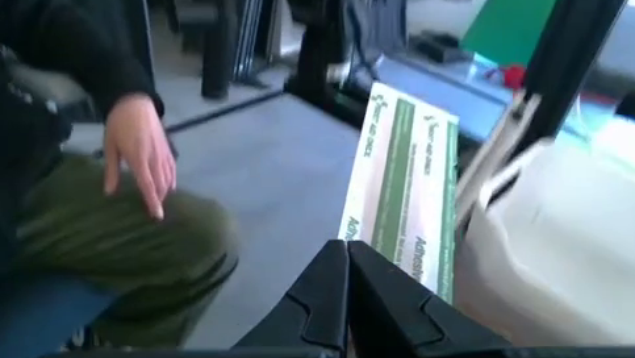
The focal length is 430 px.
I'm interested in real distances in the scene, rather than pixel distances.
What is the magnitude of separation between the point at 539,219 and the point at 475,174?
0.071 m

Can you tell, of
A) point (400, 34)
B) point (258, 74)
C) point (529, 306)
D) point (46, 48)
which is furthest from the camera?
point (400, 34)

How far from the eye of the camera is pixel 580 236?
33.5 centimetres

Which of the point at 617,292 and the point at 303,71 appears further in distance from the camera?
the point at 303,71

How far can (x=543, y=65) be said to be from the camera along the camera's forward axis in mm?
325

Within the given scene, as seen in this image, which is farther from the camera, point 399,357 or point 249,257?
point 249,257

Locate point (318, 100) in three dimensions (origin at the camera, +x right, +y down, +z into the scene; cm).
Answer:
(0.1, -9.3, 51.1)

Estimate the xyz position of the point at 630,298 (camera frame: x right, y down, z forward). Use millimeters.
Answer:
(223, 85, 304)

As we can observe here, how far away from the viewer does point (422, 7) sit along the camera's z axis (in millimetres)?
3256

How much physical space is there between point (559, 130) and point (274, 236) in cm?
125.3

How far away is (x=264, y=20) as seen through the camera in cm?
261.1

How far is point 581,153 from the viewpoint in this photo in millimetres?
326

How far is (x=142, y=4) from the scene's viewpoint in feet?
5.283

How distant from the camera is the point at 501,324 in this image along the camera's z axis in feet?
0.843

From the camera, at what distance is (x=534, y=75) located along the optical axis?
1.091 feet

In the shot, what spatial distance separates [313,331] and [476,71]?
3360mm

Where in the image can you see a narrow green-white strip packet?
(404, 183)

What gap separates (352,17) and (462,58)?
10.126 ft
